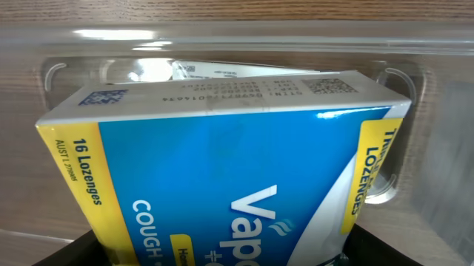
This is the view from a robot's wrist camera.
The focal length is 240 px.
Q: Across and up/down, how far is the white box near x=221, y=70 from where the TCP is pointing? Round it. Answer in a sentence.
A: Relative to where the gripper currently aims, the white box near x=221, y=70 lies 1 cm to the left and 4 cm up.
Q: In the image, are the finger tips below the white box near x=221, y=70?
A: Yes.
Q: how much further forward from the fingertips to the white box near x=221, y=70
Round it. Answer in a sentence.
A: The forward distance from the fingertips along the approach axis to the white box near x=221, y=70 is 10 cm.
